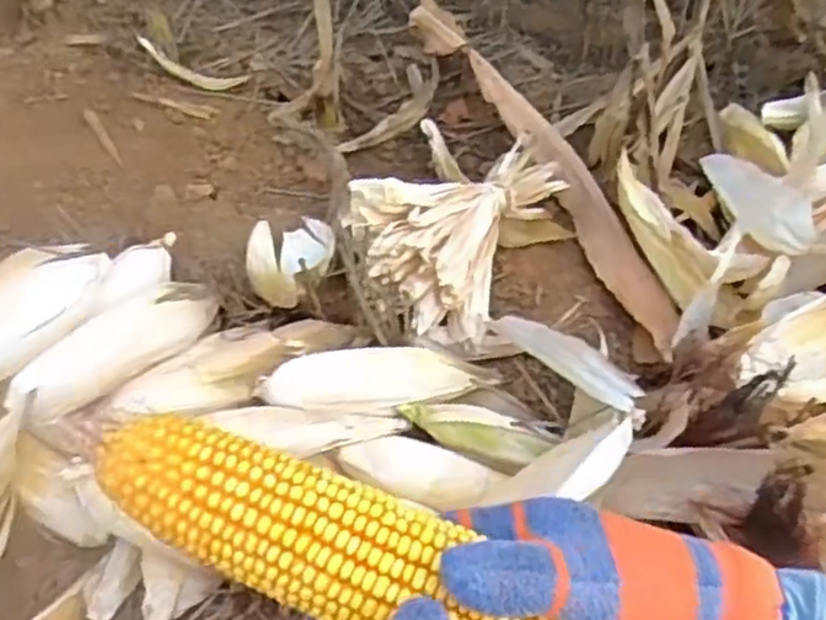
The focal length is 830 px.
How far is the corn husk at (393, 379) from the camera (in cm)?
83.5
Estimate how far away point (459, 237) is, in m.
0.902
